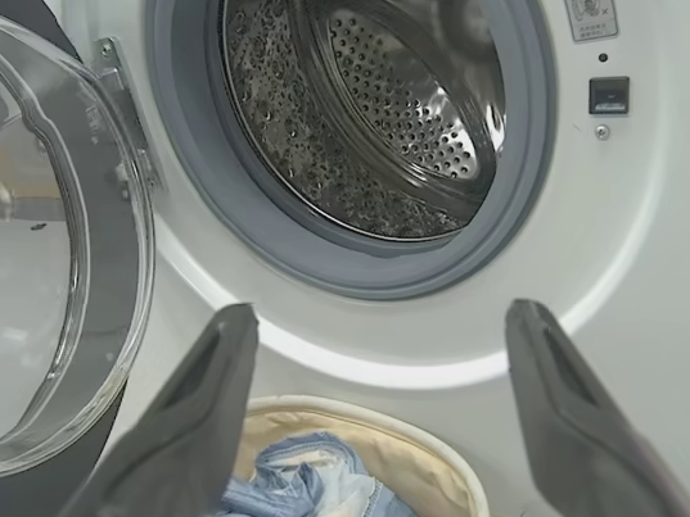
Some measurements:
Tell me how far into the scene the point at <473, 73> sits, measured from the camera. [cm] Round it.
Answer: about 74 centimetres
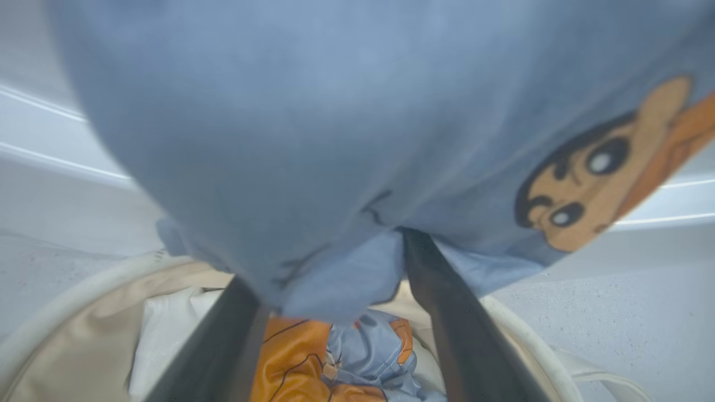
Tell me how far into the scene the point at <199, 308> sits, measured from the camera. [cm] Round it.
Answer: about 19 centimetres
